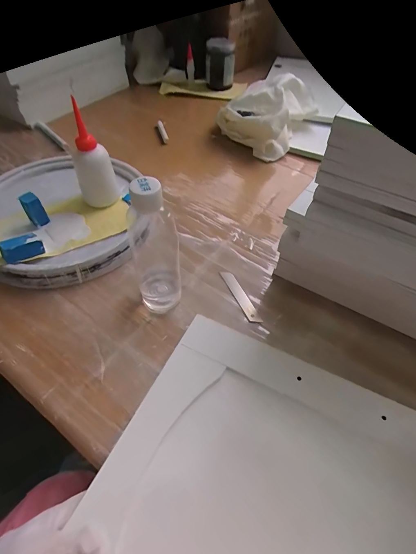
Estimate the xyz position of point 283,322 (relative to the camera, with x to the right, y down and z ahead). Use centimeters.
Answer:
(10.4, 6.2, 43.3)

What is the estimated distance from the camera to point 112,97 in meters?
0.890

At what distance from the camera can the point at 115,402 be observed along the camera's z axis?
14.36 inches

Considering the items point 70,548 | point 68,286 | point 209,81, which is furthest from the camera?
point 209,81

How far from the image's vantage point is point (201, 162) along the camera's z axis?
0.665 meters

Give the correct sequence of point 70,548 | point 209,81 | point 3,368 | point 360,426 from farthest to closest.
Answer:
point 209,81 > point 3,368 > point 360,426 > point 70,548

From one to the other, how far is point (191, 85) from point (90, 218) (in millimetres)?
609

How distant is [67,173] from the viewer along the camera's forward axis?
0.639 meters

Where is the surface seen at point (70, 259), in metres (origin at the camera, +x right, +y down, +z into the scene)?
(-0.200, -0.026, 0.459)

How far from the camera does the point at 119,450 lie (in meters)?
0.320

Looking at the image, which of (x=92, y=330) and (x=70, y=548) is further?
(x=92, y=330)

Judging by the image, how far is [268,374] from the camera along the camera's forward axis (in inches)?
14.77

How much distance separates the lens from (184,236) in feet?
1.705

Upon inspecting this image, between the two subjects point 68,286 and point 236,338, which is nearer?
point 236,338

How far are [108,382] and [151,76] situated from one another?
3.096ft

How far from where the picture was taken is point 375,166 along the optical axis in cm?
29.6

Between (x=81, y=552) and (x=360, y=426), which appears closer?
(x=81, y=552)

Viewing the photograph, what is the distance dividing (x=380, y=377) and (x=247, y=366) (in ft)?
0.557

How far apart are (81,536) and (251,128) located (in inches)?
27.77

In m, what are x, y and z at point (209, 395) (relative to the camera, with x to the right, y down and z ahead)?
(0.001, 0.136, 0.360)

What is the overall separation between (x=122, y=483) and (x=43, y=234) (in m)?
0.373

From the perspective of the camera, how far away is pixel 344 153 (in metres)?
0.283

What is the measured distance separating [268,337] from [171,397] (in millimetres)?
152
